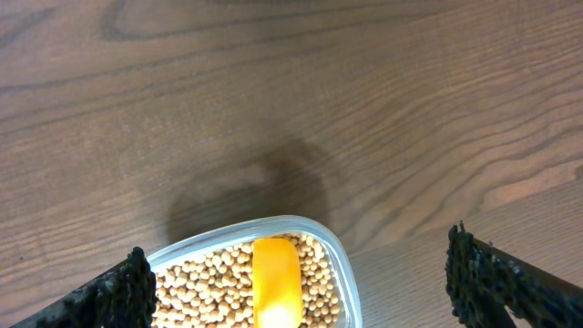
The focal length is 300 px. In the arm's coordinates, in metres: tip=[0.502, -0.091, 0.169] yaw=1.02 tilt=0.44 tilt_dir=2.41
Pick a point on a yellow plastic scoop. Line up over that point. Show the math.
Yellow plastic scoop: at (276, 258)
Going straight down, the gripper lands at: (272, 201)
Gap right in the picture ≈ 0.001 m
Gap up in the picture ≈ -0.028 m
Picture right, in the arm's axes = (cos(yaw), sin(yaw)) = (cos(1.02), sin(1.02)) = (0.523, 0.852)
Picture up, in the arm's axes = (-sin(yaw), cos(yaw)) = (-0.852, 0.523)
Move = gap right × picture right + gap up × picture up = 0.001 × (0.523, 0.852) + (-0.028) × (-0.852, 0.523) = (0.024, -0.014) m
Target = tip + move = (0.502, -0.091) + (0.024, -0.014) = (0.526, -0.105) m
Distance to move = √(0.024² + (-0.014)²) = 0.028 m
Lined up to begin with (within 0.02 m)? 0.028 ≥ 0.02, so no
